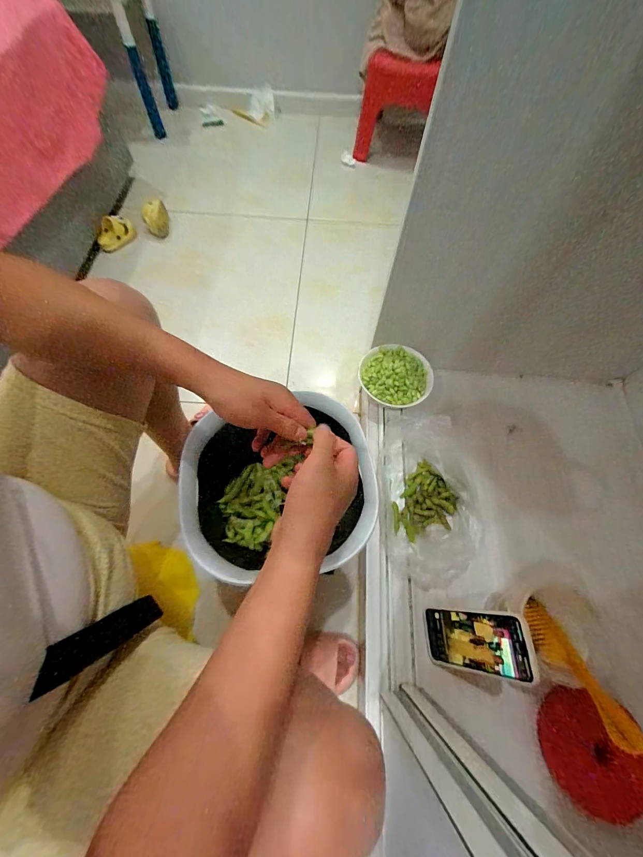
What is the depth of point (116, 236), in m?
1.035
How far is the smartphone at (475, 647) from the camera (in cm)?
47.0
